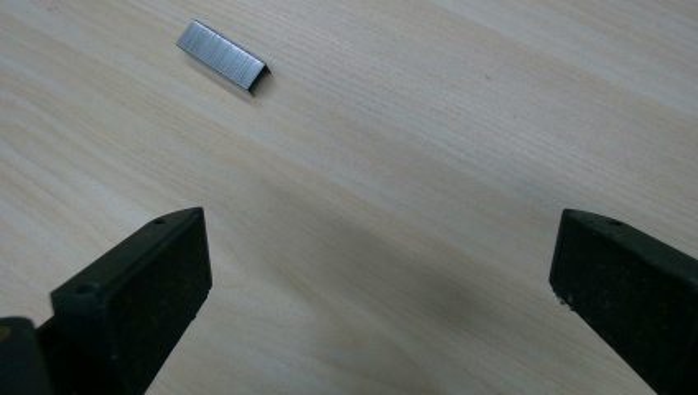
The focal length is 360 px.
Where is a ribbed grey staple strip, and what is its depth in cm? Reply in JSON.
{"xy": [206, 45], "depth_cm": 13.7}
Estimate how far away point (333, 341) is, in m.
0.128
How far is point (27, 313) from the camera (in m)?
0.140
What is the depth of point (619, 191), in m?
0.124
